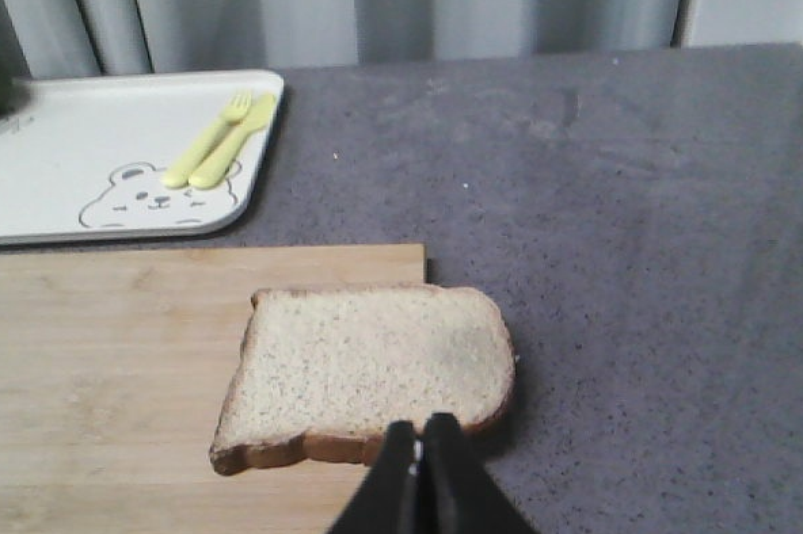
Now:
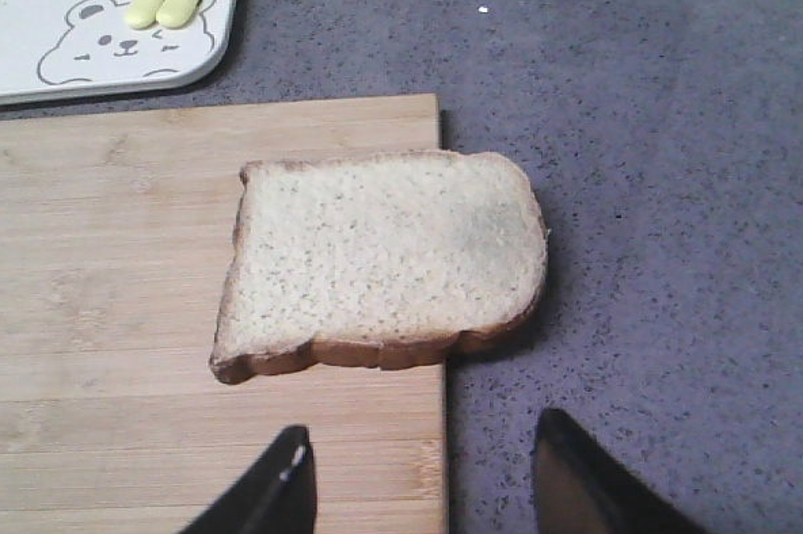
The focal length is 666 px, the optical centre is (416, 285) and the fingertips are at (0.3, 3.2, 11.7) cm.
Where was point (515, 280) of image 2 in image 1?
[486, 389]
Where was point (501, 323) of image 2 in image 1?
[472, 424]
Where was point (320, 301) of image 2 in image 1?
[314, 402]
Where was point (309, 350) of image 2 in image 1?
[301, 443]
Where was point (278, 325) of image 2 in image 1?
[274, 421]
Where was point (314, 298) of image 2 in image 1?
[308, 399]
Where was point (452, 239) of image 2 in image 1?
[432, 354]
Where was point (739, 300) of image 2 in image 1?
[685, 419]
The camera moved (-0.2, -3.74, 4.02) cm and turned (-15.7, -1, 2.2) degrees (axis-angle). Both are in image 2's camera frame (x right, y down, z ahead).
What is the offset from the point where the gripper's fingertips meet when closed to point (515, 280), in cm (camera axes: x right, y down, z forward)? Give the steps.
Match in image 1: (486, 389)
Lens distortion: small
With the camera's turn undone = (486, 389) rotated by (15.7, 1, -2.2) degrees = (498, 202)
Shift in y = 202 − 280 = -78 px
Pixels from centre = 202 − 285 = -83 px
Depth = (focal length × move down − pixels from centre × move ahead) ÷ shift = (666 × (-3.74) − (-83) × 4.02) ÷ (-78) = (-2490.84 − (-333.66)) ÷ (-78) = -2157.18 ÷ (-78) = 27.7 cm
Right of the camera = (x − centre x) × depth ÷ focal length = (515 − 416) × 27.7 ÷ 666 = 4.1 cm
Down from the camera = (y − centre y) × depth ÷ focal length = (280 − 285) × 27.7 ÷ 666 = -0.2 cm
Offset = (right, down, depth) − fingertips = (4.1, -0.2, 27.7) − (0.3, 3.2, 11.7) = (3.8, -3.4, 16.0) cm
Is that point where the fingertips would close? no
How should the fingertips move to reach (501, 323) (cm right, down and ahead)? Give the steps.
Match in image 1: (472, 424)
Lens distortion: small
With the camera's turn undone = (472, 424) rotated by (15.7, 1, -2.2) degrees = (484, 237)
Shift in y = 237 − 323 = -86 px
Pixels from centre = 237 − 285 = -48 px
Depth = (focal length × move down − pixels from centre × move ahead) ÷ shift = (666 × (-3.74) − (-48) × 4.02) ÷ (-86) = (-2490.84 − (-192.96)) ÷ (-86) = -2297.88 ÷ (-86) = 26.7 cm
Right of the camera = (x − centre x) × depth ÷ focal length = (501 − 416) × 26.7 ÷ 666 = 3.4 cm
Down from the camera = (y − centre y) × depth ÷ focal length = (323 − 285) × 26.7 ÷ 666 = 1.5 cm
Offset = (right, down, depth) − fingertips = (3.4, 1.5, 26.7) − (0.3, 3.2, 11.7) = (3.1, -1.7, 15.0) cm
Is that point where the fingertips would close? no
